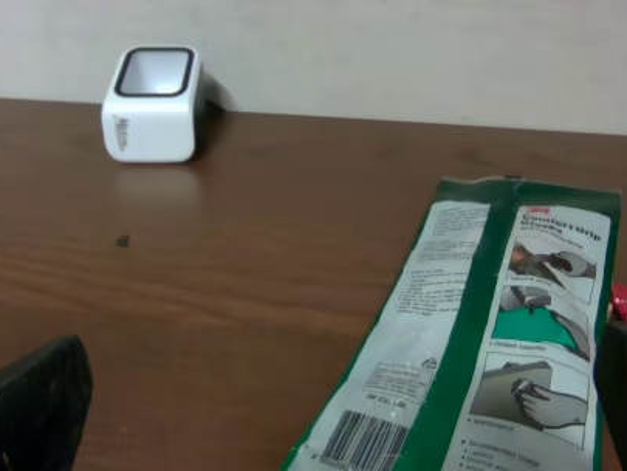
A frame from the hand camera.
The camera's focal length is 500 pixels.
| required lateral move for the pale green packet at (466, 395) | right |
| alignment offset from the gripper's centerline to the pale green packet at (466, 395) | right by 0.066m, down by 0.125m |
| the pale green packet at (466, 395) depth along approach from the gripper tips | 0.112m |
